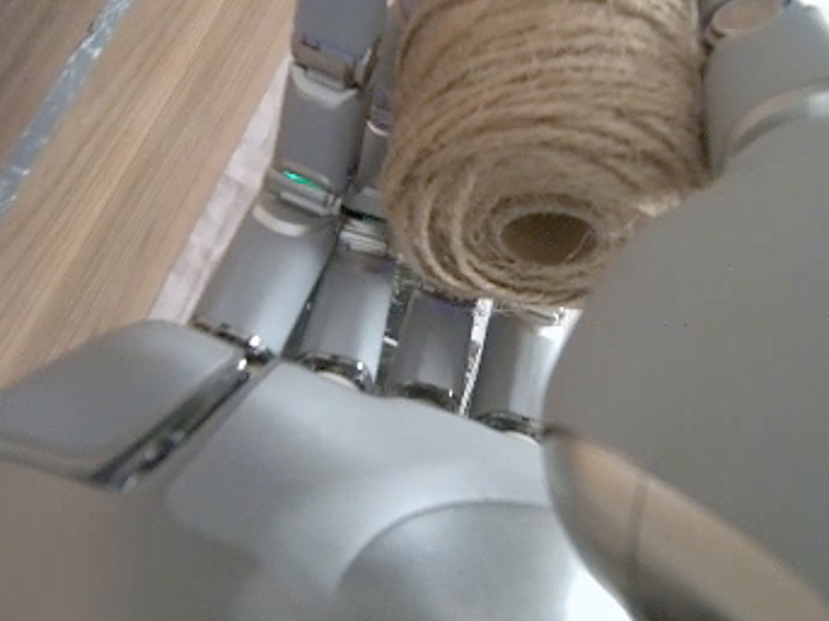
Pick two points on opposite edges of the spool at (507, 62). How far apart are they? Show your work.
Physical size ≈ 5.1 cm
Edges: (399, 62), (702, 62)
Size in pixels = 702 − 399 = 303 px
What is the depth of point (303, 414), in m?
0.072
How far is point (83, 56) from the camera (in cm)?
27.2
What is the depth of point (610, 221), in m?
0.089
